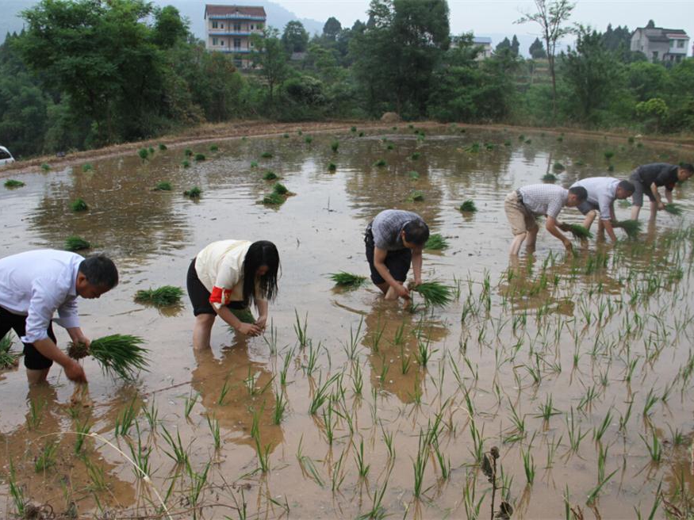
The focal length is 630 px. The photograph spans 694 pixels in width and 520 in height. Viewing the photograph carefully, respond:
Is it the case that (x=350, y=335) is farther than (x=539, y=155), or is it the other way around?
(x=539, y=155)

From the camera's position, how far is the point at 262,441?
330 cm

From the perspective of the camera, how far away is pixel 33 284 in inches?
129

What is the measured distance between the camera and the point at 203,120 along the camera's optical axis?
27895mm

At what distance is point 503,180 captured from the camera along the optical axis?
13.0 m

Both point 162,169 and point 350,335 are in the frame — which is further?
point 162,169

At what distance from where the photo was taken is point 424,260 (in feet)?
22.7

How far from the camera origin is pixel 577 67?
91.7ft

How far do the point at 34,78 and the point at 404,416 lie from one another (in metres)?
43.3

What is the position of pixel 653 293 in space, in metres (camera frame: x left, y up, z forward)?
(-2.78, -0.31, 5.70)

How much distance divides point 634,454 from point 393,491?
1.26m

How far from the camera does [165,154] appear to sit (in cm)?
1735

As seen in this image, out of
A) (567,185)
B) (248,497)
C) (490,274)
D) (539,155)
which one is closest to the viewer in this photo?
(248,497)

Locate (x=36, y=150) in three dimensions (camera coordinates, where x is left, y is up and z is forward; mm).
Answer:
(16881, 5979, 34230)

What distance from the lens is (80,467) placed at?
3.02 meters

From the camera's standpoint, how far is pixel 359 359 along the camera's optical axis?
172 inches

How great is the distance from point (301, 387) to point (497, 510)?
1.55m

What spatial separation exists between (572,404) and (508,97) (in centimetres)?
2857

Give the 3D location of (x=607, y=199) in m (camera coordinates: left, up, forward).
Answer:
(-3.05, 0.71, 7.35)

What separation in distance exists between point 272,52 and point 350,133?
876 cm

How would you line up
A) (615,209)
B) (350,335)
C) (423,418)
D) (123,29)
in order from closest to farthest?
(423,418) < (350,335) < (615,209) < (123,29)

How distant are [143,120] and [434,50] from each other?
48.4 feet
